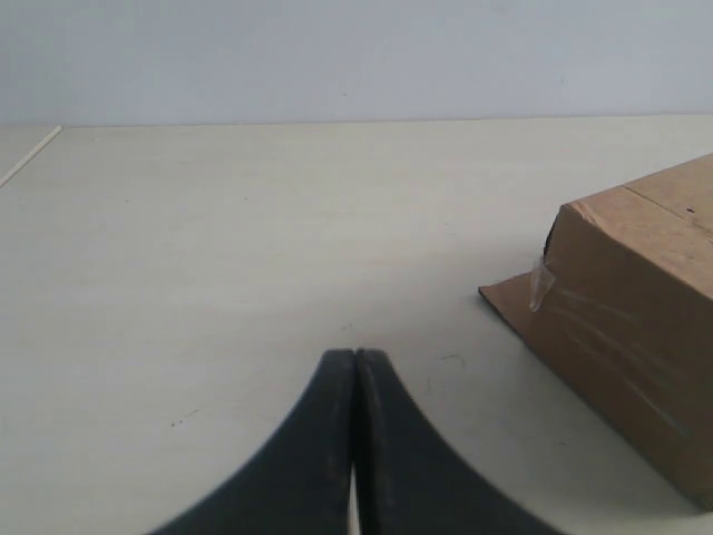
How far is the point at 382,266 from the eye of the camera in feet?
1.406

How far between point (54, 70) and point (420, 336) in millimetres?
520

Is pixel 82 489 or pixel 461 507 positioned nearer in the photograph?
pixel 461 507

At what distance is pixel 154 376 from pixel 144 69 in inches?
15.93

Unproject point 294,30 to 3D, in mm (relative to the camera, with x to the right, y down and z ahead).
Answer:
(-65, -229, 595)

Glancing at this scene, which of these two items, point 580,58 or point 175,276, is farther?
point 580,58

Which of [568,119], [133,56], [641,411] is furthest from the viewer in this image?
[568,119]

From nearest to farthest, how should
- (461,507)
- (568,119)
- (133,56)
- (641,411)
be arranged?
(461,507) < (641,411) < (133,56) < (568,119)

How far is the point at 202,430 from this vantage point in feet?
1.023

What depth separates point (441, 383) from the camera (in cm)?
33.3

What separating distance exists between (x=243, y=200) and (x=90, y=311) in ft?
0.567

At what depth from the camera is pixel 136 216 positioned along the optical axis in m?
0.498

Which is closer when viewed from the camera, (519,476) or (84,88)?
(519,476)

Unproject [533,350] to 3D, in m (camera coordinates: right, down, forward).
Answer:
(0.113, 0.068, 0.350)

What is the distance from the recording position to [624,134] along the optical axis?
0.620m

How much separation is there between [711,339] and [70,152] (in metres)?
0.611

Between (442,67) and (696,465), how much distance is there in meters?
0.480

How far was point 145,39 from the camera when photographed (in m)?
0.596

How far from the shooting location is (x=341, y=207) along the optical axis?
0.502 metres

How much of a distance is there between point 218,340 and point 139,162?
0.300m

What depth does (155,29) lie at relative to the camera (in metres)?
0.591

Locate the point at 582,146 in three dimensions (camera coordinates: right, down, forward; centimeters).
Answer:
(24.6, -10.4, 59.8)

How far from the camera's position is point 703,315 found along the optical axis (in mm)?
240
